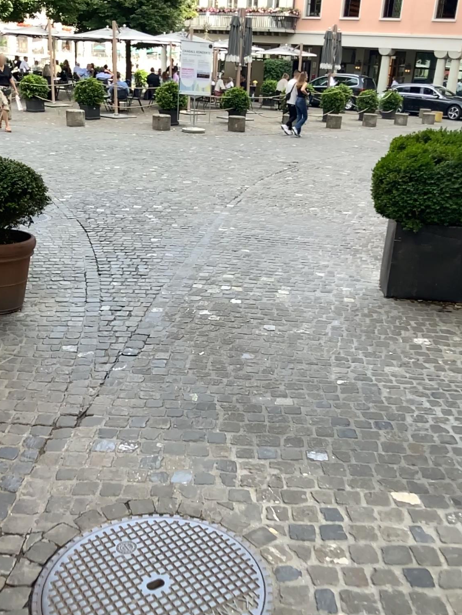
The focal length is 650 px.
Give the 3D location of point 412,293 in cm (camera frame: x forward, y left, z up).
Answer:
(488, -137, 11)

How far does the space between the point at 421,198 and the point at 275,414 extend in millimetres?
2370

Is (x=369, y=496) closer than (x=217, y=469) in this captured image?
Yes

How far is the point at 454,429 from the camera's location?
303 cm

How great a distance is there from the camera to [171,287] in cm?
499

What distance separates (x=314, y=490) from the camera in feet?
8.28

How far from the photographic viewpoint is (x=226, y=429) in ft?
9.75

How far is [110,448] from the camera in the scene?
2769 millimetres

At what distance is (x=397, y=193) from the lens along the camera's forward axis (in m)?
4.81

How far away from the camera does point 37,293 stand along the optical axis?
4634mm

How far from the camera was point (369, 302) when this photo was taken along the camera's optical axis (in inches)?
191

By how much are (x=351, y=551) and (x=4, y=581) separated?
113 cm

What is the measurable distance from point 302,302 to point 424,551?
275cm

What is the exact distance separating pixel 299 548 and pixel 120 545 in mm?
611

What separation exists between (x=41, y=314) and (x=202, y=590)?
2697mm

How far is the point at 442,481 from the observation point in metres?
2.60

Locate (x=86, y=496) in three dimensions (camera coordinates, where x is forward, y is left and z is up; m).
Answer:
(2.43, 0.54, -0.72)

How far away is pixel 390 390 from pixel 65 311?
2.21 metres

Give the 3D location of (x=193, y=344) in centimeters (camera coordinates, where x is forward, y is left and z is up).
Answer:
(393, 23, -23)
